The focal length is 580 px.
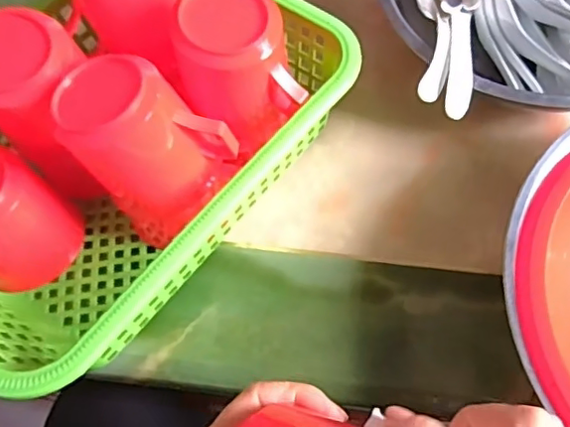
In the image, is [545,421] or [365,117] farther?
[365,117]

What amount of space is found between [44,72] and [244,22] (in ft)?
0.38

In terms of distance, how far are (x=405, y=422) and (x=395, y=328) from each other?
156 millimetres

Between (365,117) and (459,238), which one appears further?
(365,117)

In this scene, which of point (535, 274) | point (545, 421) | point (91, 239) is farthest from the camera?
point (91, 239)

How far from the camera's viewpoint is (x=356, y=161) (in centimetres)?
44.1

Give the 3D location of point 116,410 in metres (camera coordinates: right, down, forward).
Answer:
(-0.122, 0.148, 0.463)

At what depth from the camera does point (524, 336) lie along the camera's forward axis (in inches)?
11.47

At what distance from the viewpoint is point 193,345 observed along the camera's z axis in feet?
1.29

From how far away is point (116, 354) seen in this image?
0.39 metres

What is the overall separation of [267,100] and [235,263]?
113mm

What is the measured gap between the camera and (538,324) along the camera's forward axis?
11.42 inches

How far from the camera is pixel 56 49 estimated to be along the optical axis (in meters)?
0.36

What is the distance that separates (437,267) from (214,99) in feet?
0.61

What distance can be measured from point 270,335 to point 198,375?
5.2 cm

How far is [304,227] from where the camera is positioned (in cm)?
42.2

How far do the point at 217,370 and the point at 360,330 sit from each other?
0.10m

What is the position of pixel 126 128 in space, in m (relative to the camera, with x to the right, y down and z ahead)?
(-0.081, -0.045, 0.333)

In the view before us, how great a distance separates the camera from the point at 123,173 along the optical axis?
356 millimetres

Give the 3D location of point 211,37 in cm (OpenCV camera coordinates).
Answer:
(-4.0, -10.2, 35.5)

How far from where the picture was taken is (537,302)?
0.965ft

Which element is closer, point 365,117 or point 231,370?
point 231,370

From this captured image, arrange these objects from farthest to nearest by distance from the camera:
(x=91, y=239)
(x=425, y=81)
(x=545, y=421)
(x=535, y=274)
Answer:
(x=91, y=239) > (x=425, y=81) > (x=535, y=274) > (x=545, y=421)
